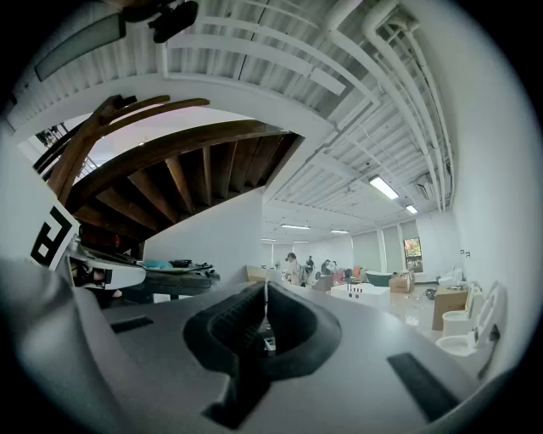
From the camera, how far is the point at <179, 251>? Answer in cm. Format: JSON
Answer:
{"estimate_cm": 153.0}
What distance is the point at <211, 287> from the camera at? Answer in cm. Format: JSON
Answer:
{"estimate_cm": 59.5}
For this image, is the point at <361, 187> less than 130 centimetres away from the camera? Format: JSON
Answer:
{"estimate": false}
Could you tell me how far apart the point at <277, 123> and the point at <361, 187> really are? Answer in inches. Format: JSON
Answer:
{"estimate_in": 92.9}
